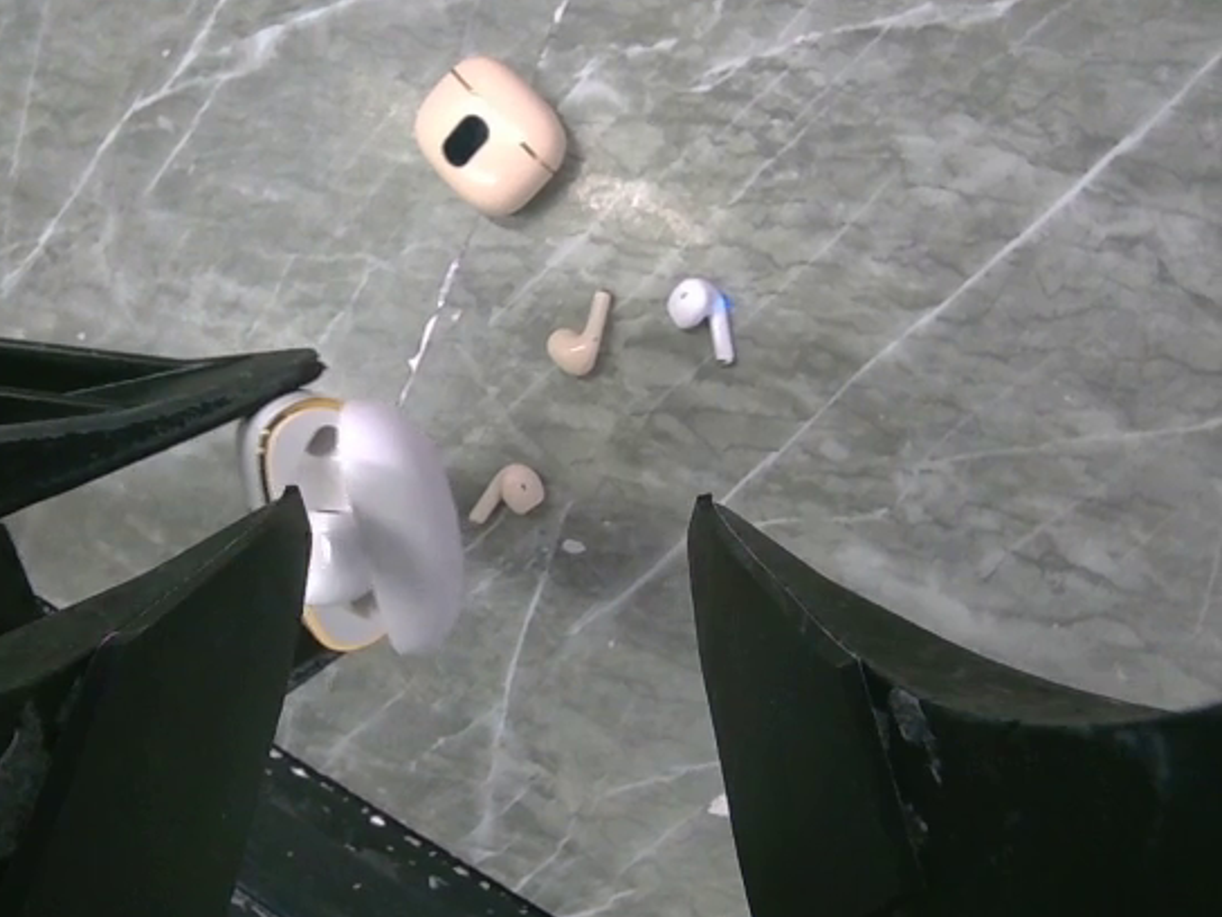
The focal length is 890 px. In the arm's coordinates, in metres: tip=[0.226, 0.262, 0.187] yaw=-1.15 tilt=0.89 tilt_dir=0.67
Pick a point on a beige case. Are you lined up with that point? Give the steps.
Beige case: pixel (490, 133)
Going straight down, the gripper lands at: (663, 452)
Offset right in the image ≈ -0.054 m
Offset up in the image ≈ 0.111 m
Image right, in the arm's axes = (cos(yaw), sin(yaw)) = (cos(-1.15), sin(-1.15)) = (0.408, -0.913)
Image up, in the arm's axes = (-sin(yaw), cos(yaw)) = (0.913, 0.408)
Move = offset right · image right + offset up · image up = -0.054 · (0.408, -0.913) + 0.111 · (0.913, 0.408) = (0.079, 0.095) m
Target = tip + move = (0.226, 0.262) + (0.079, 0.095) = (0.305, 0.357) m
Length of the move = √(0.079² + 0.095²) = 0.124 m
Lined up (within 0.02 m)? 0.124 ≥ 0.02, so no
